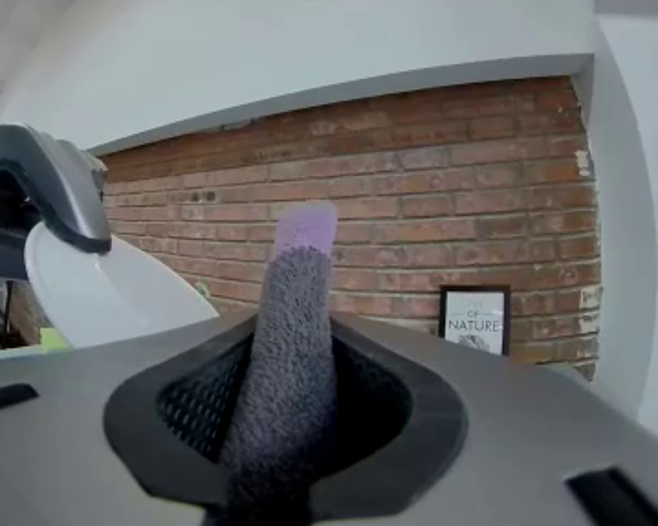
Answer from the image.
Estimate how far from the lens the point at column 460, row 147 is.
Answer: 0.607 meters
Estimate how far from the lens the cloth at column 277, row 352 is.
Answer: 0.081 meters
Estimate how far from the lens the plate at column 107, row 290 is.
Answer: 0.099 meters
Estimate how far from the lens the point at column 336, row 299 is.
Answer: 0.740 meters
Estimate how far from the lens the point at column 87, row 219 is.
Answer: 0.101 meters
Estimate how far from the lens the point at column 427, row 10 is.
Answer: 0.456 meters
